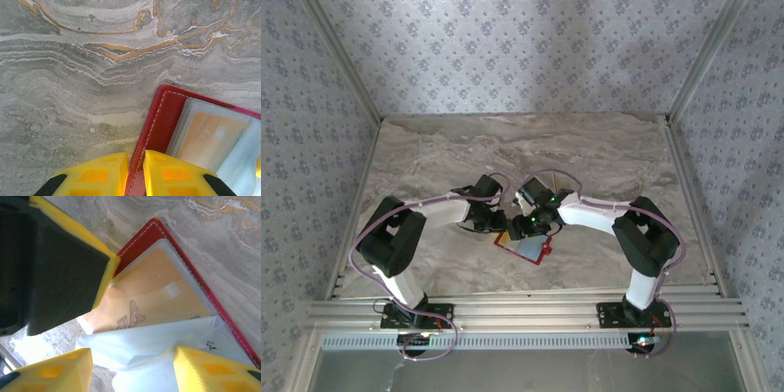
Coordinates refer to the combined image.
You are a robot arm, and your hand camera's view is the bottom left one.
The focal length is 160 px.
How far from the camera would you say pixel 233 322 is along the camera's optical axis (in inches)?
3.72

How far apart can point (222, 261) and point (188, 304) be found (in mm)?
32

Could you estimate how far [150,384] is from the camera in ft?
0.392

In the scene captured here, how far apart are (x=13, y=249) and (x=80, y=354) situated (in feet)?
0.181

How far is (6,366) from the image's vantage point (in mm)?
253

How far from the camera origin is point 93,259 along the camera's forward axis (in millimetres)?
74

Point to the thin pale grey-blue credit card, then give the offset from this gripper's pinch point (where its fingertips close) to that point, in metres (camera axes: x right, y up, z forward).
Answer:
(163,335), offset (0.021, 0.008, 0.015)

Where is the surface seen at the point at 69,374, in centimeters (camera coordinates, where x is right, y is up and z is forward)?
(-2.5, -3.3, 6.4)

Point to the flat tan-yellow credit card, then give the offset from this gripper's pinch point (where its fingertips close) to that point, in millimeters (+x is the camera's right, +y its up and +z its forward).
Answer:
(151, 290), offset (13, 38, 18)

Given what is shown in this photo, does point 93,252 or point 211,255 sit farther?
point 211,255

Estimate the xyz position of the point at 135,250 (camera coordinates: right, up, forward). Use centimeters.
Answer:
(0.3, 3.1, 11.3)

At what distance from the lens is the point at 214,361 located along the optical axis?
0.234 ft

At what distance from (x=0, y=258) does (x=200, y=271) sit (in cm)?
9.8

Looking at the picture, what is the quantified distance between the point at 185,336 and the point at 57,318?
0.077 meters

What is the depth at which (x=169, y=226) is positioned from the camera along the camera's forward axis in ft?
0.330

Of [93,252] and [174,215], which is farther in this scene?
[174,215]

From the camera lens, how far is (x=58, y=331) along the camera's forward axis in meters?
0.173

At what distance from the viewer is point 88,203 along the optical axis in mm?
124

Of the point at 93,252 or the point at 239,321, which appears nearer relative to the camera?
the point at 93,252
